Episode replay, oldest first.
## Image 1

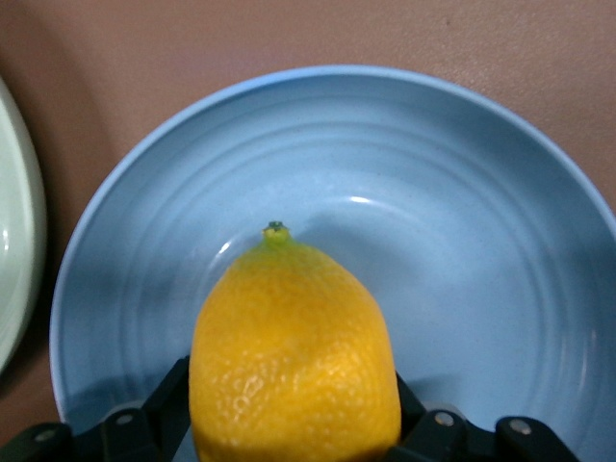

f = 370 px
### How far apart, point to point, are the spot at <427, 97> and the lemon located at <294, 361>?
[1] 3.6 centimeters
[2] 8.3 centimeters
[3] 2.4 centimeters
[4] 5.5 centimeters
2

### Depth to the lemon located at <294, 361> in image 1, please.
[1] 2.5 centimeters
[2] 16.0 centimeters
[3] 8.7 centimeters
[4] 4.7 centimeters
3

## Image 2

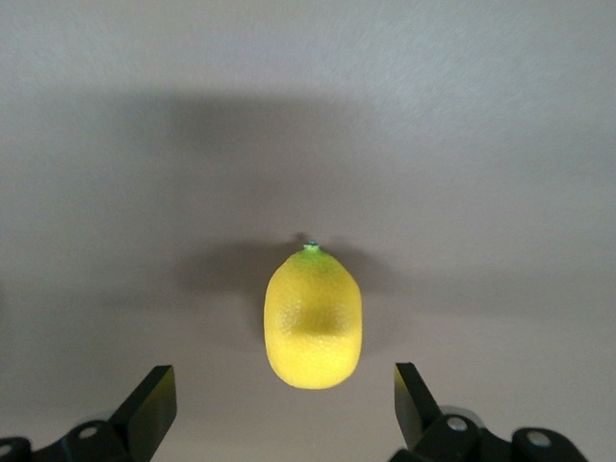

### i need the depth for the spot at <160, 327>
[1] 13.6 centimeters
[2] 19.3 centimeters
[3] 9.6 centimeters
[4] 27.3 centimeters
4

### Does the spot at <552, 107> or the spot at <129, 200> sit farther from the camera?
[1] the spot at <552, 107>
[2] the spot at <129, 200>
2

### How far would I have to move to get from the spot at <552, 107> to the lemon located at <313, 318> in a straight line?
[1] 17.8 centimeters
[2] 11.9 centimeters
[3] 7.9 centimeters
1

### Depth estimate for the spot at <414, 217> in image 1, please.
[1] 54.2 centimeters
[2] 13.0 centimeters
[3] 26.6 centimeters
2

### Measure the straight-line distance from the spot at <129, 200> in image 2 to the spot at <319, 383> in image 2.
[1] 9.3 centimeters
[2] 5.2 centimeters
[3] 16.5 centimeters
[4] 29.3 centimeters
3

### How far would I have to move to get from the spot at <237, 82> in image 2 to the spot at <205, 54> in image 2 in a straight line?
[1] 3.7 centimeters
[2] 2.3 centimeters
2

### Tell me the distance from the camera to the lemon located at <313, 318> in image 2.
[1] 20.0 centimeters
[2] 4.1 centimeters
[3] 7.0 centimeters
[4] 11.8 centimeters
1

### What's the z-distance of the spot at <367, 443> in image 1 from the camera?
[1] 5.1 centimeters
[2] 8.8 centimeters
2

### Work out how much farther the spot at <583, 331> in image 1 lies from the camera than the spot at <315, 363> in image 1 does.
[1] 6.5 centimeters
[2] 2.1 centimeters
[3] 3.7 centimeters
3

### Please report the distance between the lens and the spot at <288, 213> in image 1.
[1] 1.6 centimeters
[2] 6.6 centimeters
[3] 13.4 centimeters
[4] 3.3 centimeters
3

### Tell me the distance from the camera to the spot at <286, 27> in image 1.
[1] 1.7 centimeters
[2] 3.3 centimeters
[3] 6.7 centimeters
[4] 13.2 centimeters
4

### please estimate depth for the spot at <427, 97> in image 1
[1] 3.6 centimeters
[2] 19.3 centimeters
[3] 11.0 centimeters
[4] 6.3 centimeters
3

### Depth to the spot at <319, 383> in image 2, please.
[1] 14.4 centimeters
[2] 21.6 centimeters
2

